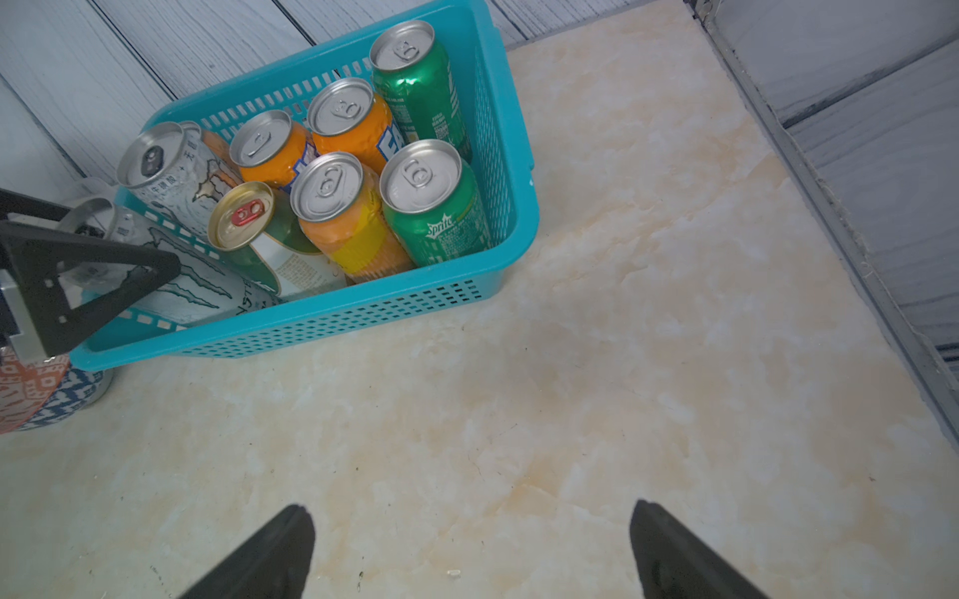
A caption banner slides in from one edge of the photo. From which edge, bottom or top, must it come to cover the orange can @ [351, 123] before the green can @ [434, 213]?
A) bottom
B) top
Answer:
B
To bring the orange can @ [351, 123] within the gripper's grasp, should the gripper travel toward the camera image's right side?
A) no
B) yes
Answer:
A
